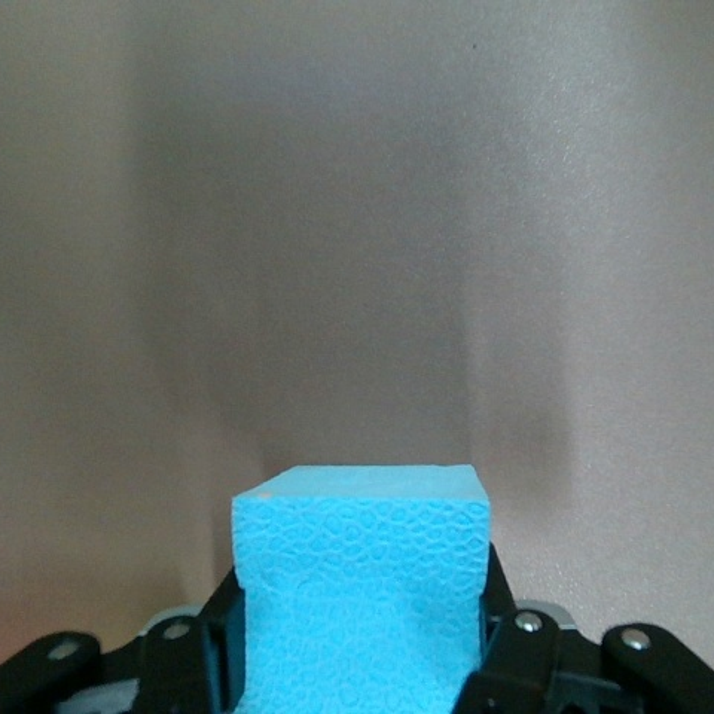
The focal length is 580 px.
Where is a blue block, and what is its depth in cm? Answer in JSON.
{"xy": [360, 561], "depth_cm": 12.8}
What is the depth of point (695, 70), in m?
0.18
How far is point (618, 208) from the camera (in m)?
0.18
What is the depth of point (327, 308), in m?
0.19
